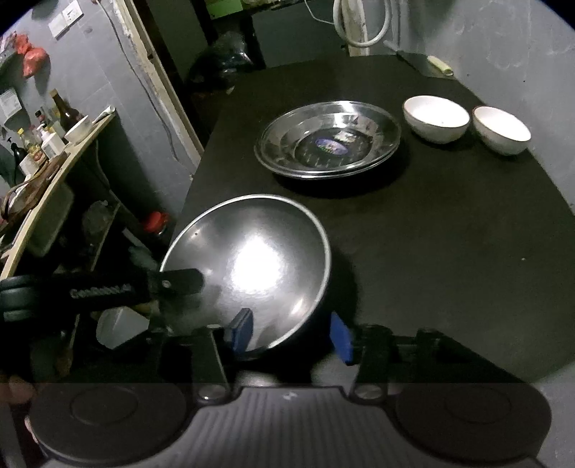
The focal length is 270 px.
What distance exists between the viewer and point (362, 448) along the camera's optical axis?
37mm

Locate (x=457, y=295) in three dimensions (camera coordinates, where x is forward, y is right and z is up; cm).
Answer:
(17.8, 12.9, -3.6)

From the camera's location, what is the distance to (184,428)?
0.04 meters

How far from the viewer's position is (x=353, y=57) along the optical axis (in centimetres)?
50.1

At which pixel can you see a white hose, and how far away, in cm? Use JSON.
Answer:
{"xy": [367, 44], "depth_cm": 59.0}

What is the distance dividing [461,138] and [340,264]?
0.25 metres

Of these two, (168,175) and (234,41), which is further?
(234,41)

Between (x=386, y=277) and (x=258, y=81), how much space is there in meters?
0.52

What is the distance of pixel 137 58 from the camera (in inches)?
24.90

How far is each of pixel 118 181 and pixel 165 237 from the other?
38.1cm

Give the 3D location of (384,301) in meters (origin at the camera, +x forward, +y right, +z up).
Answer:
(0.191, 0.070, -0.039)

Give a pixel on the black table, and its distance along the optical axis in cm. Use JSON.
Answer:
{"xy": [449, 230], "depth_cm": 21.0}

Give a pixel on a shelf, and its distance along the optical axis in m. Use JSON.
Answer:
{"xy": [73, 157], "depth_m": 0.621}

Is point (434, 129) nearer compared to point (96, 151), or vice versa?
point (434, 129)

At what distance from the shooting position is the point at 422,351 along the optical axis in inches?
2.79

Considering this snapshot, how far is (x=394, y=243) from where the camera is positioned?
0.22m

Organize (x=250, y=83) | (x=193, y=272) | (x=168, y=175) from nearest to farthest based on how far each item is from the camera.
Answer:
1. (x=193, y=272)
2. (x=250, y=83)
3. (x=168, y=175)

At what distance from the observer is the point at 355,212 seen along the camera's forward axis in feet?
0.80

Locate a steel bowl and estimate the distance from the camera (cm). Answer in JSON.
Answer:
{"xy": [251, 266], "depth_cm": 19.5}

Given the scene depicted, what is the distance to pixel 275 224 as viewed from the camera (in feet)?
0.64

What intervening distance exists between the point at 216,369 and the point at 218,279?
0.13 meters
